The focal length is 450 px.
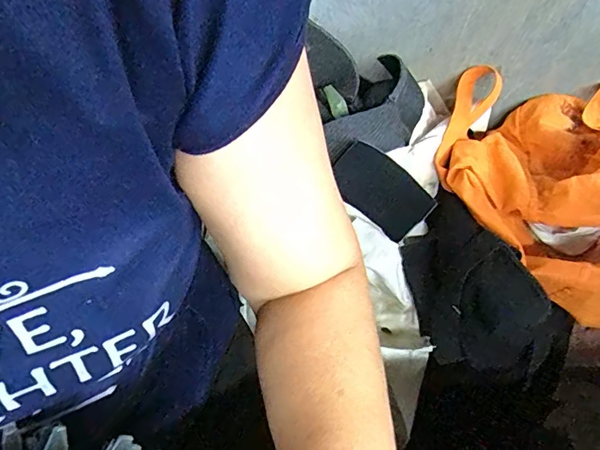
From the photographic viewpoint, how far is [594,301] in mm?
460

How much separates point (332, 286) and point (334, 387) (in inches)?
2.47

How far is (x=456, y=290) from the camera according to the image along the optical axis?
1.579ft

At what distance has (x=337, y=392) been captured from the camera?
0.24m

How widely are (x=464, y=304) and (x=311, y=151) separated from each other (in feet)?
1.01

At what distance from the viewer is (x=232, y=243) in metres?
0.25

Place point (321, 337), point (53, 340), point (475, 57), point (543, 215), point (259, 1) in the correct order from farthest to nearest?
point (475, 57) → point (543, 215) → point (321, 337) → point (53, 340) → point (259, 1)

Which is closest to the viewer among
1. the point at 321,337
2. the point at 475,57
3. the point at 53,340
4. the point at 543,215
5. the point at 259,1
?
the point at 259,1

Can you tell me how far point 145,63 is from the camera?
15.6cm

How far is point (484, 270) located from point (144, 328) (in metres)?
0.36

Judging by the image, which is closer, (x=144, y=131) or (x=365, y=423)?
(x=144, y=131)

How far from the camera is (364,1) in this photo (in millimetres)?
499

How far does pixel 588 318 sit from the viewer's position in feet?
1.60

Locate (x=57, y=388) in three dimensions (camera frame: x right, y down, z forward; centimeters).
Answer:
(-12.5, 8.4, 23.2)

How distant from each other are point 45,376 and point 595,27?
25.42 inches

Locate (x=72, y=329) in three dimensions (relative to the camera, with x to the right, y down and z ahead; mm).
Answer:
(-110, 50, 218)

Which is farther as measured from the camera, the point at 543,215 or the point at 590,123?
the point at 590,123

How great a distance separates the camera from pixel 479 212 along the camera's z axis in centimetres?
48.6

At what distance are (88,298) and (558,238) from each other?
52.9cm

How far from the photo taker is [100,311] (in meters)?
0.22

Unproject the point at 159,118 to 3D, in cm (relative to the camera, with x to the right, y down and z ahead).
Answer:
(-5.3, -4.1, 17.2)

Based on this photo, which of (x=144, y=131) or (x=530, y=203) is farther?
(x=530, y=203)

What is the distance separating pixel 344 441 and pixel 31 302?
0.520 ft
